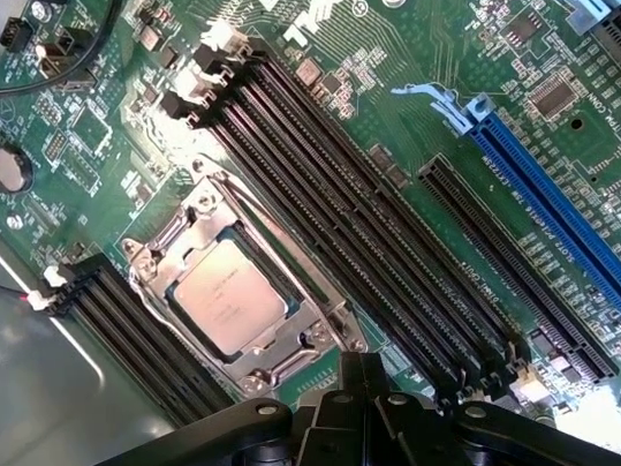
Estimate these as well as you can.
| farthest of pixel column 402, row 241 and the cpu seen at column 232, row 299 | the cpu seen at column 232, row 299 |
| pixel column 209, row 338 observed depth | 0.203 metres |
| depth at pixel column 201, row 318 | 0.195 metres |
| farthest of pixel column 54, row 328 and pixel column 403, row 216 | pixel column 54, row 328 |
| pixel column 265, row 37 depth | 0.157 metres |
| depth to pixel column 432, row 451 | 0.084 metres |
